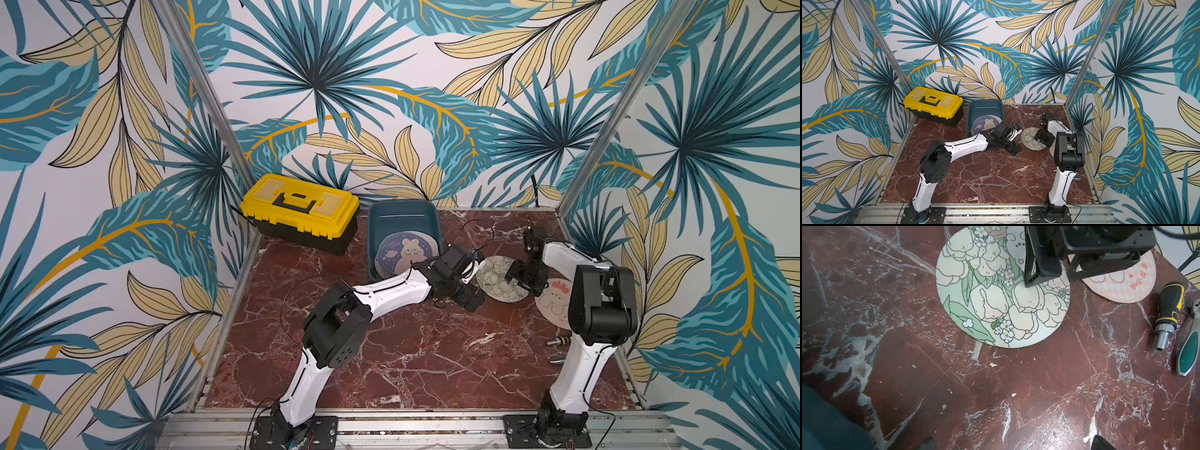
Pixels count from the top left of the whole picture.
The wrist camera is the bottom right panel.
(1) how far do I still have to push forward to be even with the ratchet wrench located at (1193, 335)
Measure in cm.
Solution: 16.9 centimeters forward.
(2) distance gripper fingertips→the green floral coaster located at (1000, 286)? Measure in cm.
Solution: 17.5 centimeters away.
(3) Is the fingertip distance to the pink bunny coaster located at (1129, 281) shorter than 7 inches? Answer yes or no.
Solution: No.
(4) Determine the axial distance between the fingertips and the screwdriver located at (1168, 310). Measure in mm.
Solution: 178 millimeters in the pointing direction.
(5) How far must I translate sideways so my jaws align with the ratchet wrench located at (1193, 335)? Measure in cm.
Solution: Roughly 28.3 centimeters right.
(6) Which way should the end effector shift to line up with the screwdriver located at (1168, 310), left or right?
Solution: Right.
